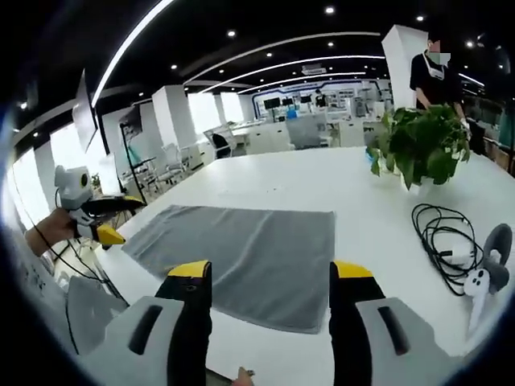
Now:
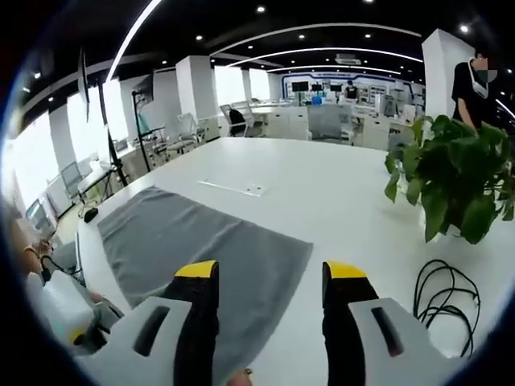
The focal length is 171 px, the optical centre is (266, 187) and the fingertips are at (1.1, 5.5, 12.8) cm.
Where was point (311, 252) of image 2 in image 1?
[334, 217]
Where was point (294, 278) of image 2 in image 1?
[330, 239]
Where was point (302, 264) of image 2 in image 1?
[331, 227]
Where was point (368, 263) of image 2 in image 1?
[372, 220]
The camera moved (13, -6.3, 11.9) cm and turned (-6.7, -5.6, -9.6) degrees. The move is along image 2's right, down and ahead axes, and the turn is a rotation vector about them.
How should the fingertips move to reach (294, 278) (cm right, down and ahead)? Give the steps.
Match in image 1: (330, 239)
Lens distortion: too large to triangulate
Depth by eye ≈ 26.2 cm
Right of the camera ≈ 4.7 cm
Down from the camera ≈ 15.7 cm
From the fingertips = (right, down, depth) - fingertips = (4.7, 15.7, 26.2) - (1.1, 5.5, 12.8) = (3.6, 10.2, 13.4) cm
Would closing now pinch that exact spot? no
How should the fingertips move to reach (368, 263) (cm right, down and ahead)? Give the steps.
Match in image 1: (372, 220)
Lens distortion: too large to triangulate
Depth by eye ≈ 26.0 cm
Right of the camera ≈ 19.3 cm
Down from the camera ≈ 14.5 cm
From the fingertips = (right, down, depth) - fingertips = (19.3, 14.5, 26.0) - (1.1, 5.5, 12.8) = (18.2, 9.0, 13.2) cm
Would closing now pinch that exact spot? no
